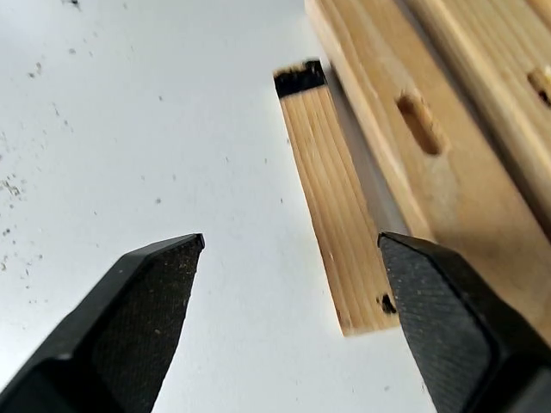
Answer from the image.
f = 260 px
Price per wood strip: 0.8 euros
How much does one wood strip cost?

One wood strip costs 0.8 euros.

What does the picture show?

A flat strip of wood with one black end lies on a white, speckled surface beside larger wooden pieces with slots cut in them.

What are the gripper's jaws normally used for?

They are used to grasp and hold objects.

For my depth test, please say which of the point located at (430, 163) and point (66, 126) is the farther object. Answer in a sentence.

Checking the point located at (430, 163) against point (66, 126), the farther from the camera turns out to be point (66, 126).

